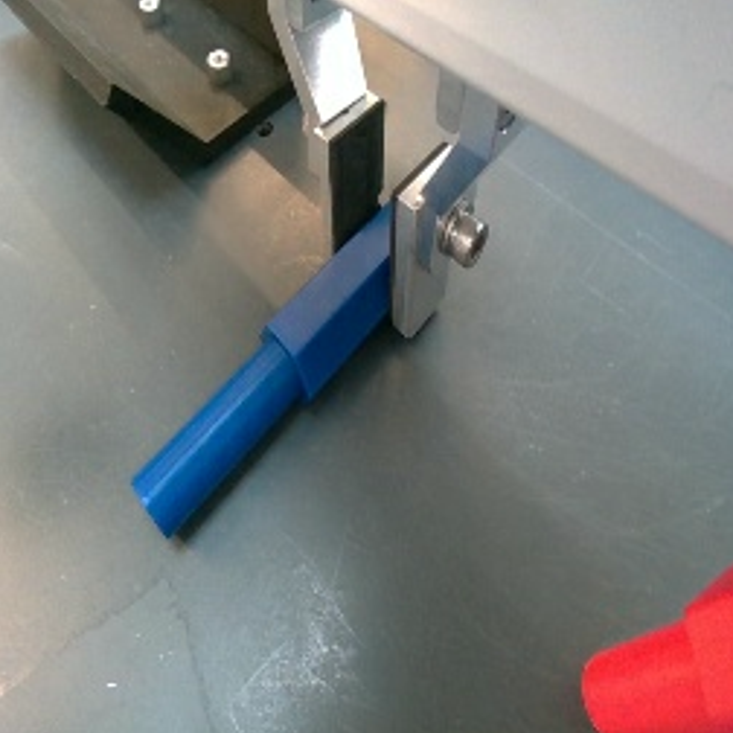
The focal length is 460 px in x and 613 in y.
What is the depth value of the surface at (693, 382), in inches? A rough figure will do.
I'd say 6 inches.
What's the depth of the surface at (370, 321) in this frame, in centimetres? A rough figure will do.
Somewhere near 15 centimetres.
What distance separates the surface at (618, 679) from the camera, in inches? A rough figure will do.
Approximately 4 inches.
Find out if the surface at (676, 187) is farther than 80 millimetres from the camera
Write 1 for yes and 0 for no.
0
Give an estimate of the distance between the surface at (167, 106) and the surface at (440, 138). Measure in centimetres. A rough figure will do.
Looks like 11 centimetres.
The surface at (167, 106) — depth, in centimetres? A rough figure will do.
Around 18 centimetres.
